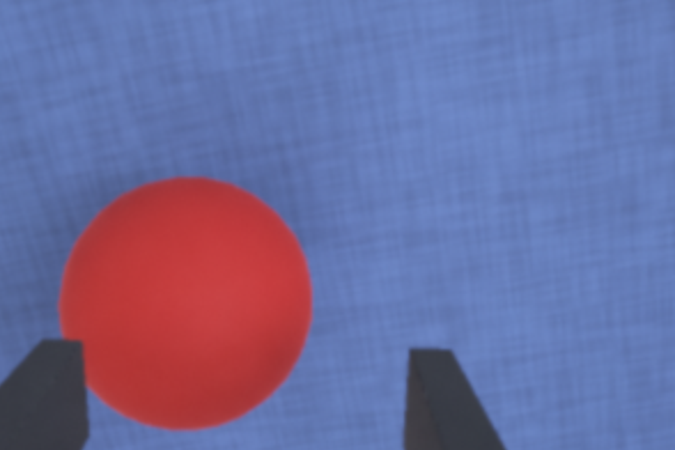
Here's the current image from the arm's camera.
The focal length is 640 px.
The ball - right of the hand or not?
no

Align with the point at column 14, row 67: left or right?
left

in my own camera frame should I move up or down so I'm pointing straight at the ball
up

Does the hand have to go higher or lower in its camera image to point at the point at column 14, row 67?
up

